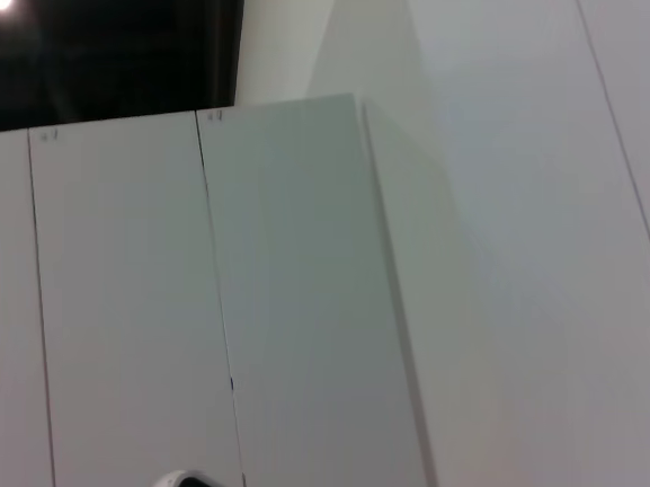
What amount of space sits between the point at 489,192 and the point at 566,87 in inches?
8.93

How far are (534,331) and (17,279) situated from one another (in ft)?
3.70

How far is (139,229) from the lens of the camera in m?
1.53

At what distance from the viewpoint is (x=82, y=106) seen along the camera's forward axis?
4.91 m

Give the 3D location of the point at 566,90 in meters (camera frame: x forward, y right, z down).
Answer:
(0.736, 0.257, -0.163)

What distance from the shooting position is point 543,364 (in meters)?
0.85

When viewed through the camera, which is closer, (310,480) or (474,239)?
(474,239)

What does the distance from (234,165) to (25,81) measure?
12.110ft

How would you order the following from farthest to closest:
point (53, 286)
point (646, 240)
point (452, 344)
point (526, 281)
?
1. point (53, 286)
2. point (452, 344)
3. point (526, 281)
4. point (646, 240)

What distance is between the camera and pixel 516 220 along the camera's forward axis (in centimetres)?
87.3

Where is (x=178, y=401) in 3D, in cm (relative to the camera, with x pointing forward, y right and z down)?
(143.3, -30.7, 33.2)

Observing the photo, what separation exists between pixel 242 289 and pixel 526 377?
2.460 feet

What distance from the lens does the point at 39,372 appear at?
4.732ft

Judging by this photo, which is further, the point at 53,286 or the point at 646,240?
the point at 53,286

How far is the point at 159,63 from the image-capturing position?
15.203ft

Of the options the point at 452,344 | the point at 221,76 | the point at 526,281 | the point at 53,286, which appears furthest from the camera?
the point at 221,76

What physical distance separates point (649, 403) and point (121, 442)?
3.527 feet

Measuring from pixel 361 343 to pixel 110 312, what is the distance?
544 millimetres

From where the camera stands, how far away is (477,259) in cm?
100.1

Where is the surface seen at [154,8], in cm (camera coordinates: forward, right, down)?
(424.4, -105.2, -145.4)

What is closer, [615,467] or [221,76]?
[615,467]

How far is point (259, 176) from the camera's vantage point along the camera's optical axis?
1.57 meters

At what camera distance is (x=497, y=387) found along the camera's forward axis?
1017 mm
